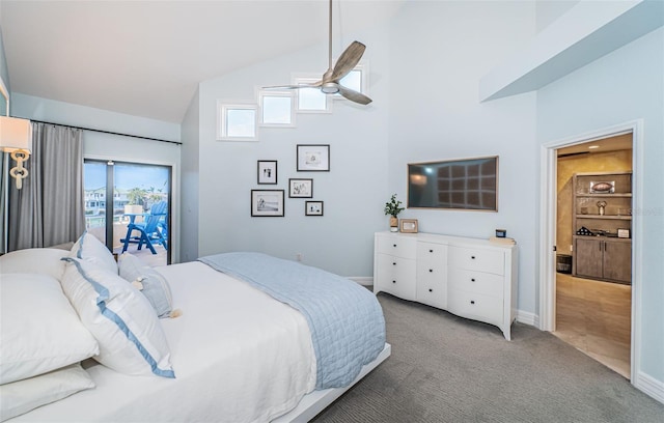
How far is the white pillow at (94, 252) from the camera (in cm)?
173.5
